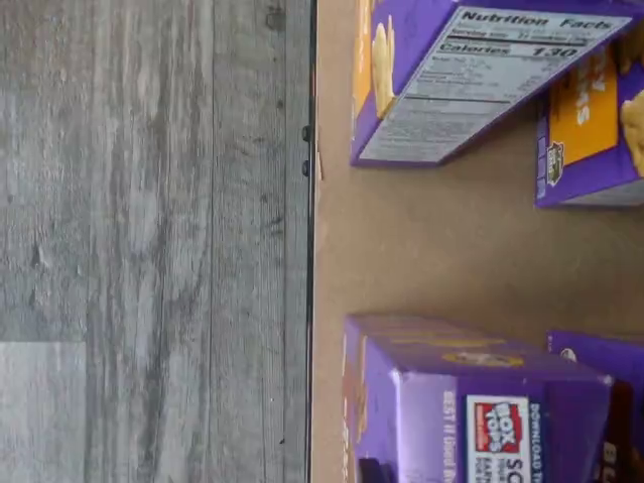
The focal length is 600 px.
- point (298, 118) camera range: 402 mm
- point (33, 122) distance from lens: 389 mm
- the tan board located at (423, 251) z distance from camera: 329 mm
- the tan board located at (423, 251) to point (129, 85) dist: 217 mm
- farther of point (532, 90) and point (153, 133): point (153, 133)
- point (346, 225) z distance from camera: 330 mm
- point (236, 109) observed depth: 399 mm
- point (129, 85) camera range: 395 mm
